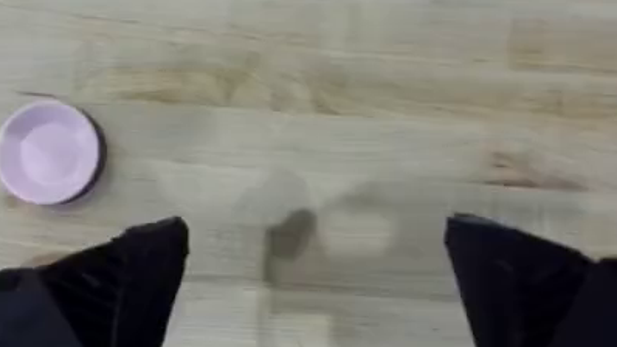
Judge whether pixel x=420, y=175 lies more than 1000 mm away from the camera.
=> no
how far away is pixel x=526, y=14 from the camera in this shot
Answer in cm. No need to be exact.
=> Pixel x=526, y=14 sits about 45 cm away.
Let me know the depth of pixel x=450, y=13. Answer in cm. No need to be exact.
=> Around 45 cm.
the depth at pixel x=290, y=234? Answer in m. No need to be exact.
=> Roughly 0.43 m.
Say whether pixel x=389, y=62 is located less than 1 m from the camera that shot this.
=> yes
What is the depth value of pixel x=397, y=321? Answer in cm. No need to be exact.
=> Close to 42 cm.
